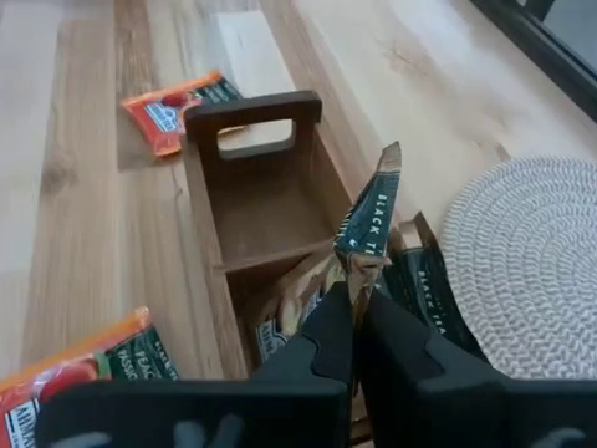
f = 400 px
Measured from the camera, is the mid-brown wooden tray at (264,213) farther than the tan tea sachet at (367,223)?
yes
